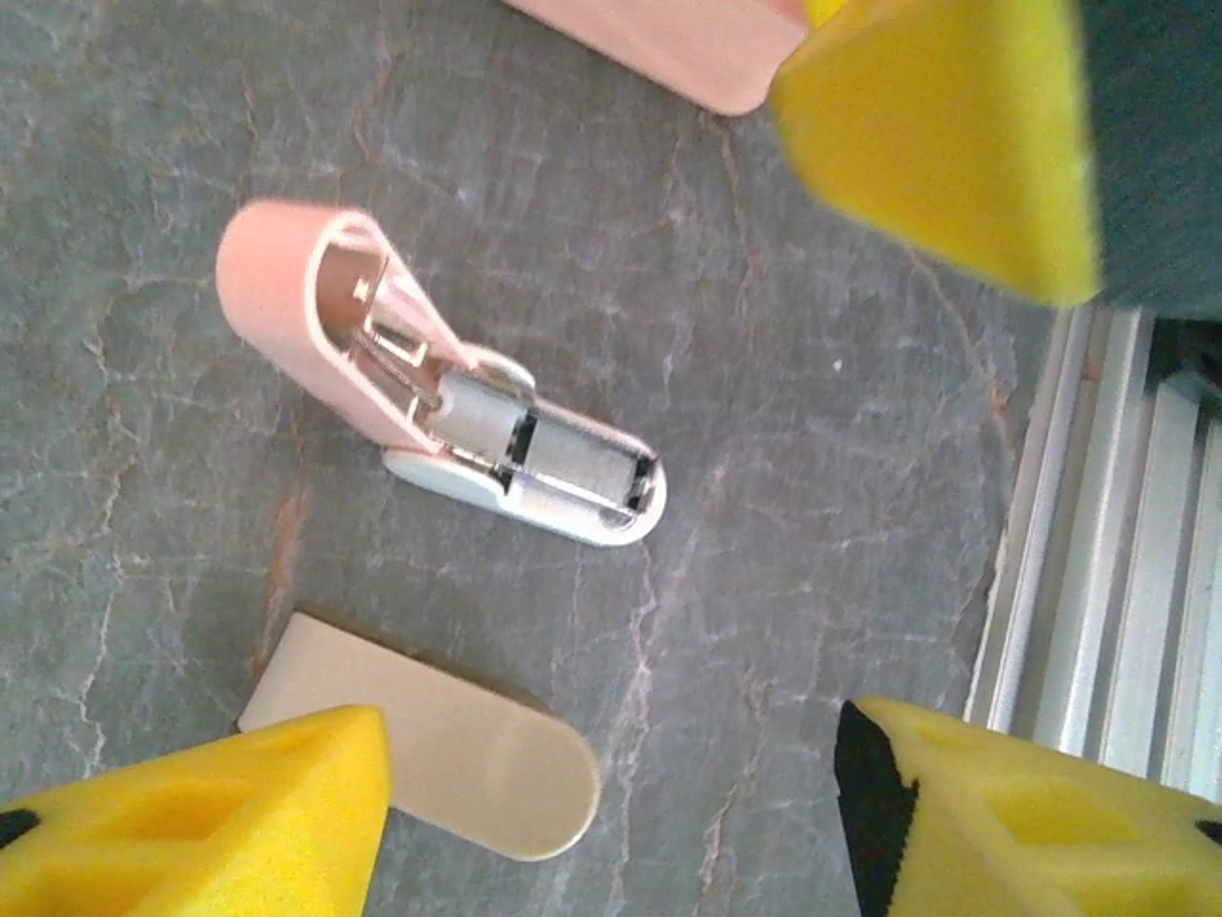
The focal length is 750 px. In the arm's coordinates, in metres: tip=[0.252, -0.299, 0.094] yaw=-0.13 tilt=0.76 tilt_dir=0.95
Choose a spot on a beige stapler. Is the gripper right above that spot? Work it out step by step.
Beige stapler: at (443, 738)
Spot straight below the gripper: (516, 704)
Gap right in the image ≈ -0.012 m
Gap up in the image ≈ -0.005 m
Image right, in the arm's axes = (cos(yaw), sin(yaw)) = (cos(-0.13), sin(-0.13)) = (0.992, -0.130)
Image up, in the arm's axes = (-sin(yaw), cos(yaw)) = (0.130, 0.992)
Move = gap right × image right + gap up × image up = -0.012 × (0.992, -0.130) + (-0.005) × (0.130, 0.992) = (-0.013, -0.003) m
Target = tip + move = (0.252, -0.299) + (-0.013, -0.003) = (0.239, -0.302) m
Distance to move = √((-0.013)² + (-0.003)²) = 0.013 m
Lined up (within 0.02 m)? 0.013 < 0.02, so yes
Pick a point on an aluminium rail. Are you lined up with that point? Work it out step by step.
Aluminium rail: at (1117, 554)
Spot straight below the gripper: (516, 704)
Gap right in the image ≈ 0.224 m
Gap up in the image ≈ 0.033 m
Image right, in the arm's axes = (cos(yaw), sin(yaw)) = (cos(-0.13), sin(-0.13)) = (0.992, -0.130)
Image up, in the arm's axes = (-sin(yaw), cos(yaw)) = (0.130, 0.992)
Move = gap right × image right + gap up × image up = 0.224 × (0.992, -0.130) + 0.033 × (0.130, 0.992) = (0.226, 0.004) m
Target = tip + move = (0.252, -0.299) + (0.226, 0.004) = (0.478, -0.295) m
Distance to move = √(0.226² + 0.004²) = 0.226 m
Lined up (within 0.02 m)? 0.226 ≥ 0.02, so no
